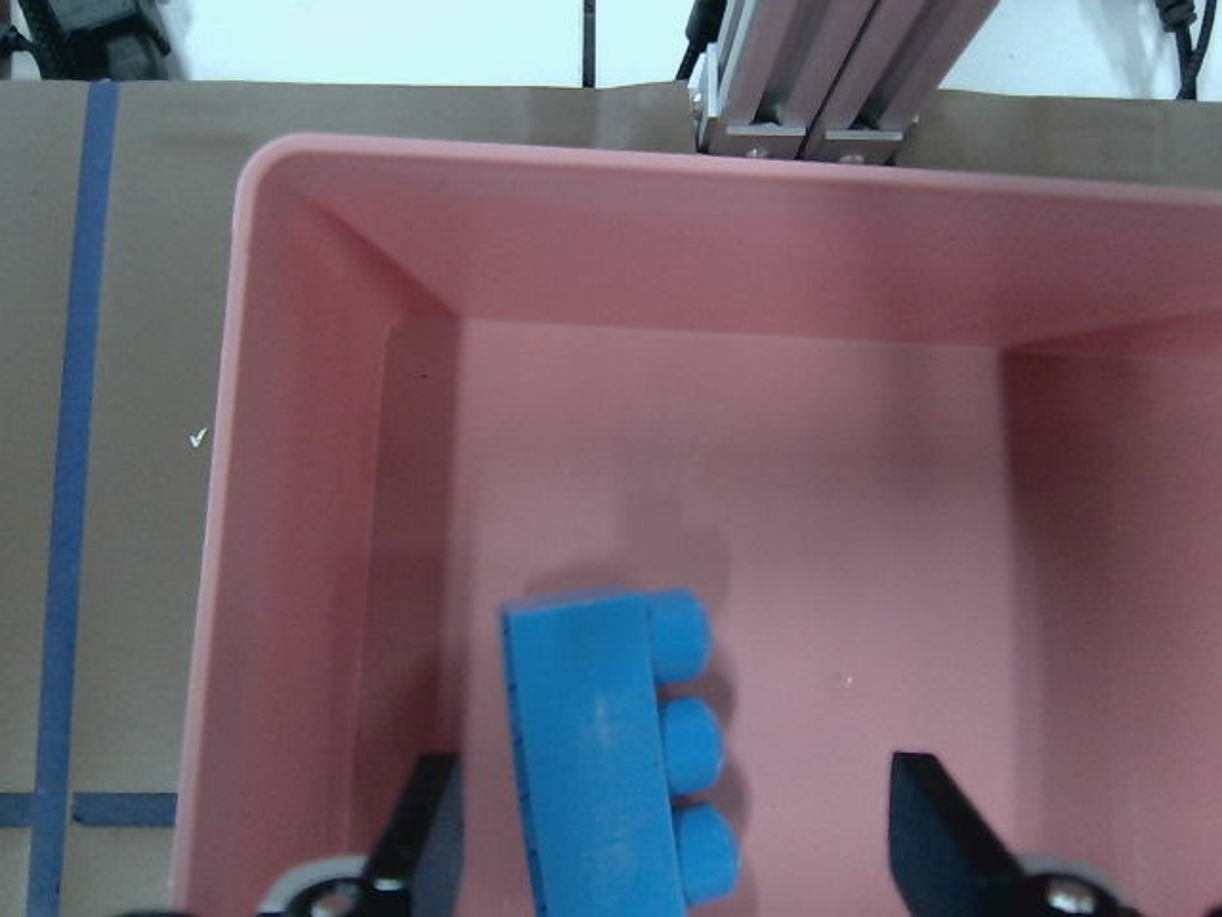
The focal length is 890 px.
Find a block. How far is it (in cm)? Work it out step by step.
Position in the image: (604, 753)
Edge pixels: (517, 769), (721, 742)
Size in pixels = √((721 − 517)² + (769 − 742)²) = 206 px
Physical size ≈ 5.8 cm
Depth = focal length × physical size ÷ size in pixels = 890 × 5.8 ÷ 206 = 25.1 cm
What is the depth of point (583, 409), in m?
0.292
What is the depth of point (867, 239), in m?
0.227
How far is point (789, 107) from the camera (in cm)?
27.1
